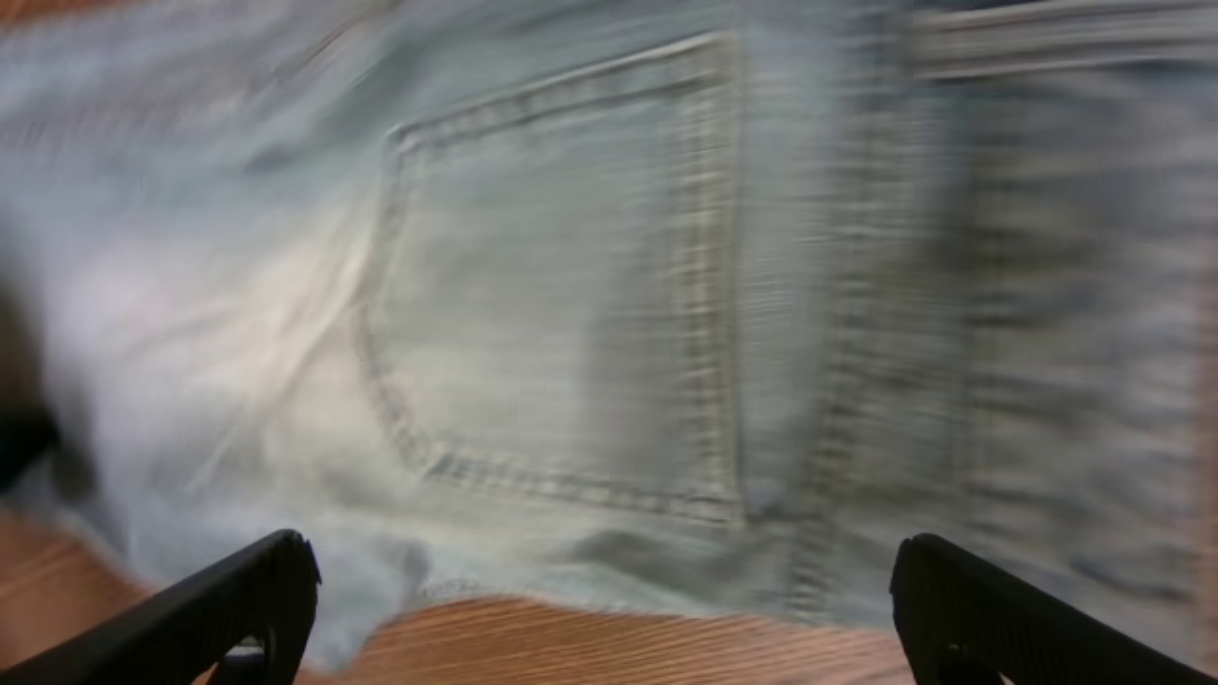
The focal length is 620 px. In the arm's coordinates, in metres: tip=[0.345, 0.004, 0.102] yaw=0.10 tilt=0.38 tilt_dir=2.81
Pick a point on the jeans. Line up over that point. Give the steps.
Jeans: at (615, 303)
Spot straight below the gripper: (724, 360)
Gap right in the image ≈ -0.038 m
Gap up in the image ≈ 0.015 m
Image right, in the arm's axes = (cos(yaw), sin(yaw)) = (cos(0.10), sin(0.10)) = (0.995, 0.100)
Image up, in the arm's axes = (-sin(yaw), cos(yaw)) = (-0.100, 0.995)
Move = gap right × image right + gap up × image up = -0.038 × (0.995, 0.100) + 0.015 × (-0.100, 0.995) = (-0.039, 0.011) m
Target = tip + move = (0.345, 0.004) + (-0.039, 0.011) = (0.306, 0.015) m
Distance to move = √((-0.039)² + 0.011²) = 0.041 m
Lined up before moving (within 0.02 m)? 0.041 ≥ 0.02, so no
